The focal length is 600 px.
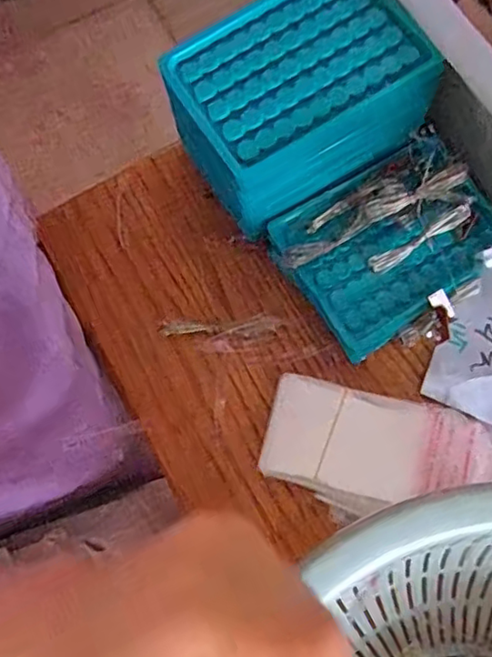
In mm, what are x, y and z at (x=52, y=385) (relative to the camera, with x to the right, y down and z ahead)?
(-93, 27, 292)

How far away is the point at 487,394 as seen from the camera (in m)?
0.36

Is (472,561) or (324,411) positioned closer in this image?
(472,561)

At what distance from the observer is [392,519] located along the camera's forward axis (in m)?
0.24

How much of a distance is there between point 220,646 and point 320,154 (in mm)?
259

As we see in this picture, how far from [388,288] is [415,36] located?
140mm

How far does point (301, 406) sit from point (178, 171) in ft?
0.58

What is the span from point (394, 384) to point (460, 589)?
0.12 m

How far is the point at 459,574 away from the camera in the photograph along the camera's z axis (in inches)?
12.02

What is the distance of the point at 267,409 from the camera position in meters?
0.37

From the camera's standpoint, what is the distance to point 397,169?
0.38 m

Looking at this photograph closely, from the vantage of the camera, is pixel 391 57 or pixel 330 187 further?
pixel 330 187

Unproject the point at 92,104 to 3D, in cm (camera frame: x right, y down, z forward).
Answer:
(-27.4, -40.0, 107.0)

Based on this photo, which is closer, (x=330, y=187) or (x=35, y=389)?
(x=35, y=389)

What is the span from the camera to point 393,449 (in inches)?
13.75

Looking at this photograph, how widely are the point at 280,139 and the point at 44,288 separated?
15.1 cm

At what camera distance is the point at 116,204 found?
413mm

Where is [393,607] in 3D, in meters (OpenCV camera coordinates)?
(0.075, 0.142, 0.312)

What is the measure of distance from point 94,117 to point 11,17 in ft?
0.76

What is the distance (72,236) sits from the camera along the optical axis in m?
0.41

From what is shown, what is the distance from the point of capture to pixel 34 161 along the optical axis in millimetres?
1049

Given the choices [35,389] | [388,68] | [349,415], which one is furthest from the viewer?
[349,415]

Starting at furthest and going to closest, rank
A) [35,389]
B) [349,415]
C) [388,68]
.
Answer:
[349,415] → [388,68] → [35,389]
